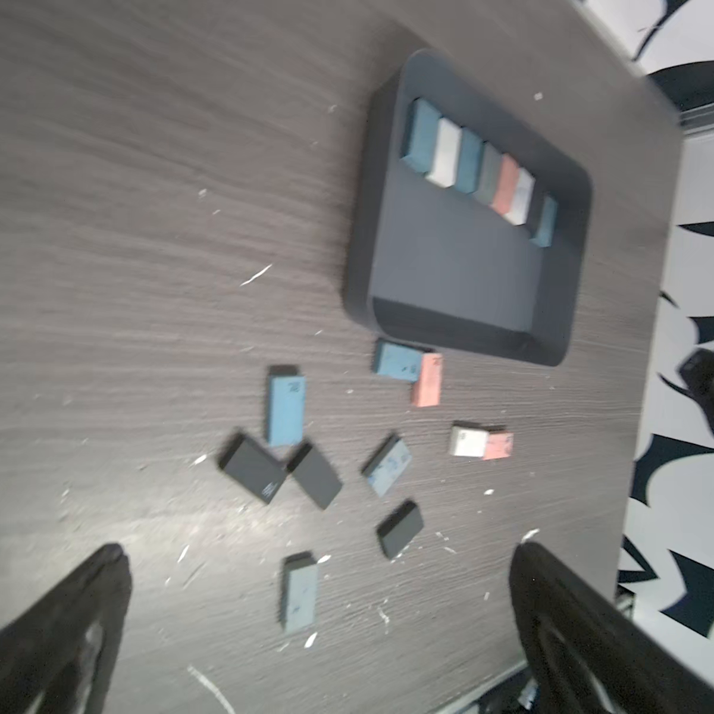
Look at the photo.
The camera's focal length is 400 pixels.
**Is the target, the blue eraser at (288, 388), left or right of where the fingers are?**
left

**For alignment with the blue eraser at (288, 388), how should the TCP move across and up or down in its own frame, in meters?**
left: 0.02 m and down: 0.06 m

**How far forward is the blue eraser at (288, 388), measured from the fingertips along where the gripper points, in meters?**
~0.17 m

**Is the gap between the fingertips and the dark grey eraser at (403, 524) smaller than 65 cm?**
yep

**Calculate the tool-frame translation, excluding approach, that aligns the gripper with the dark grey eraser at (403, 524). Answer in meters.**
right: 0.08 m and down: 0.20 m

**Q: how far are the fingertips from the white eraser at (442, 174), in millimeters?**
~317 mm

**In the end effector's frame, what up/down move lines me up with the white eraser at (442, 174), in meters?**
up: 0.06 m

